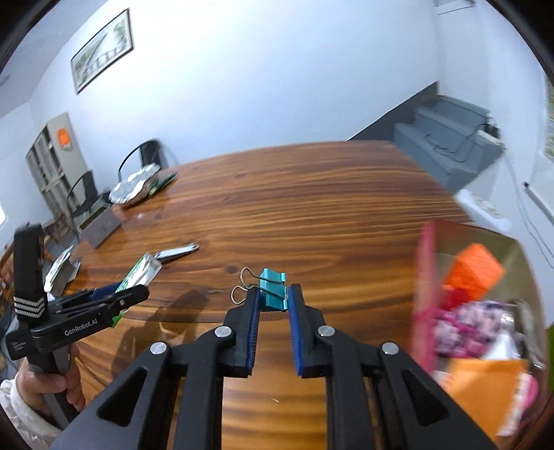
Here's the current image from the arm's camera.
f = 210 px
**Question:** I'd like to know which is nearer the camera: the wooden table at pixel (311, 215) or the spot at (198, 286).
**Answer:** The spot at (198, 286).

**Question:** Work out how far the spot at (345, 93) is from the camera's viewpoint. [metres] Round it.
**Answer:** 1.38 metres.

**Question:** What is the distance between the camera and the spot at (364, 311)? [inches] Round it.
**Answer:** 8 inches.

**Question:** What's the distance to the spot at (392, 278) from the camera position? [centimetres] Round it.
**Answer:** 23 centimetres.

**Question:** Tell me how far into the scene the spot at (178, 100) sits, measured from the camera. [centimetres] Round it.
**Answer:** 156 centimetres.

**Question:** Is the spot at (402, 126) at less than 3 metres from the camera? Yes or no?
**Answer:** Yes.

